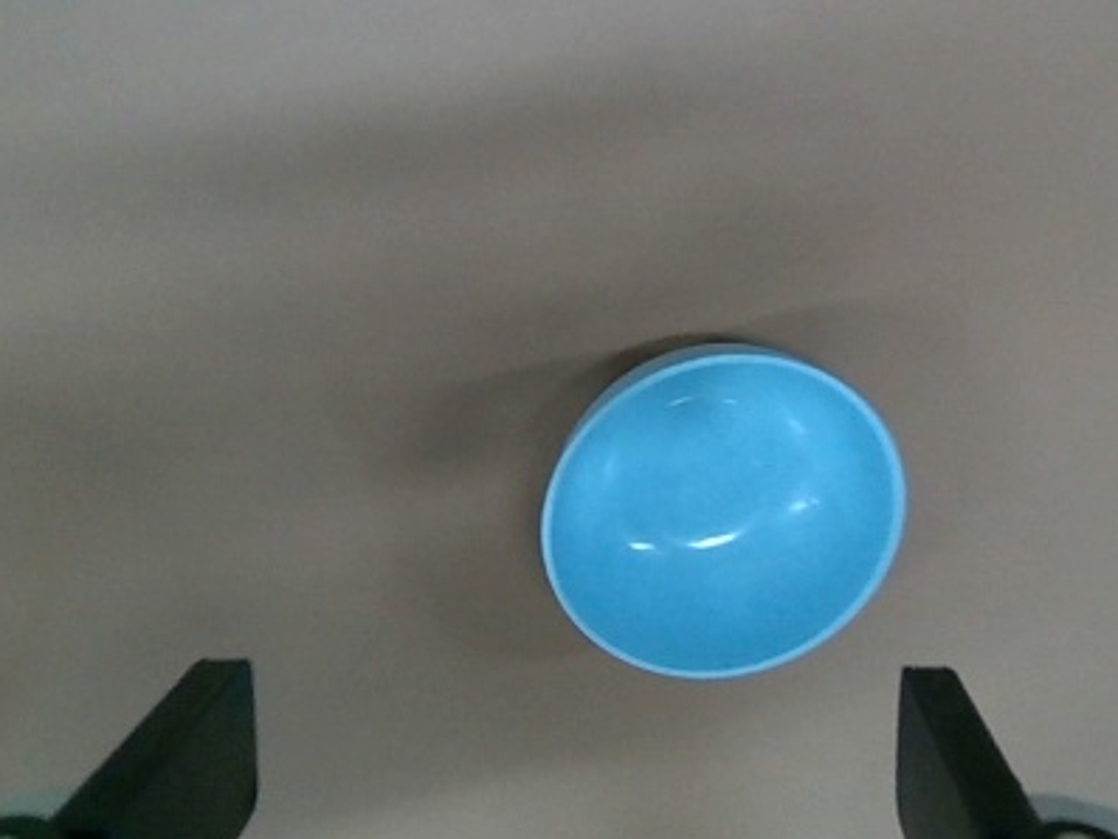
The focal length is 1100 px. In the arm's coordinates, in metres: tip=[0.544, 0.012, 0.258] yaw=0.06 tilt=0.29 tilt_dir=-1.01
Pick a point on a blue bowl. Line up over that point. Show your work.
Blue bowl: at (727, 491)
Going straight down, the gripper lands at: (522, 217)
Error right in the picture ≈ 0.075 m
Error up in the picture ≈ -0.118 m
Picture right, in the arm's axes = (cos(yaw), sin(yaw)) = (cos(0.06), sin(0.06)) = (0.998, 0.060)
Picture up, in the arm's axes = (-sin(yaw), cos(yaw)) = (-0.060, 0.998)
Move = error right · picture right + error up · picture up = 0.075 · (0.998, 0.060) + (-0.118) · (-0.060, 0.998) = (0.082, -0.113) m
Goal = tip + move = (0.544, 0.012) + (0.082, -0.113) = (0.626, -0.101) m
Distance to move = √(0.082² + (-0.113)²) = 0.140 m
Already lined up (within 0.02 m)? 0.140 ≥ 0.02, so no
